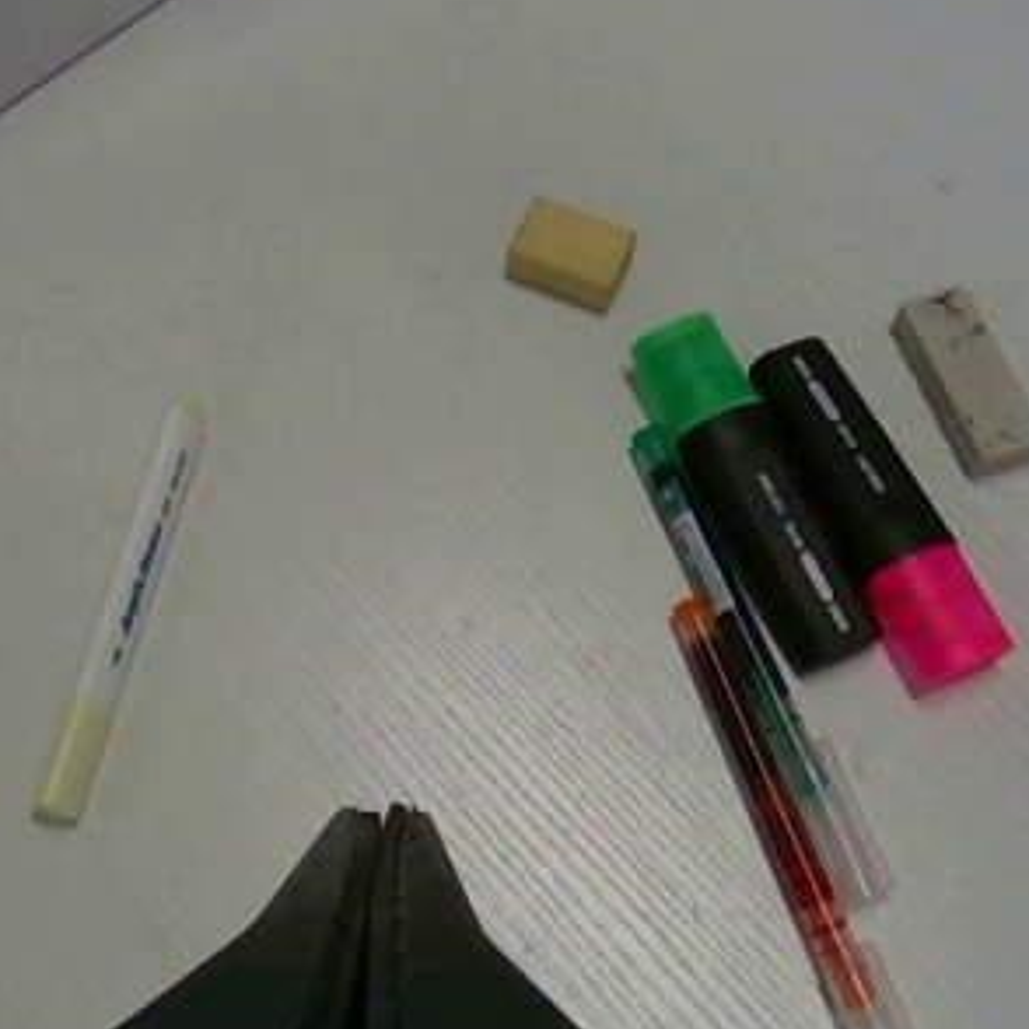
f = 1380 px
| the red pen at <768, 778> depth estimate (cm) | 34.6 |
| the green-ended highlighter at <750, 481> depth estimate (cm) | 36.5 |
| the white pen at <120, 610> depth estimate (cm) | 36.5 |
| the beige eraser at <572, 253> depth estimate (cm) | 39.5 |
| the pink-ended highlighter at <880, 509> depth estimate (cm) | 36.1 |
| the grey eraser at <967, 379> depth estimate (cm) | 38.1 |
